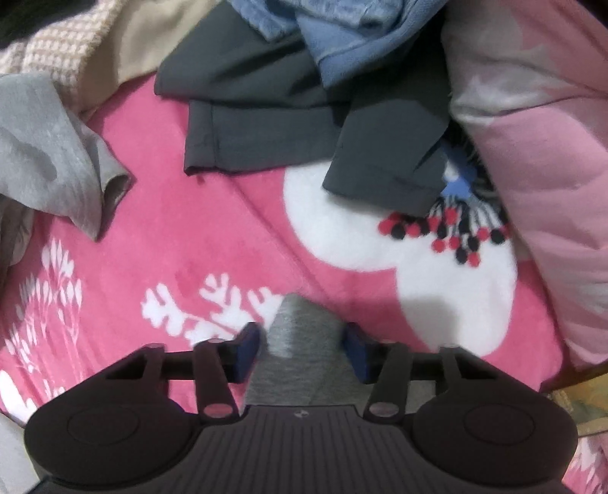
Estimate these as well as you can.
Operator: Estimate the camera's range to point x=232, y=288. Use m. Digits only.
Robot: 0.160
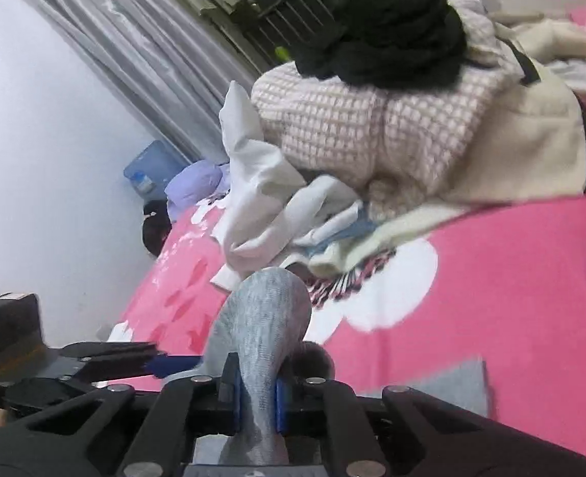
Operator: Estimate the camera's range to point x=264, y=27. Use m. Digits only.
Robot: 2.826
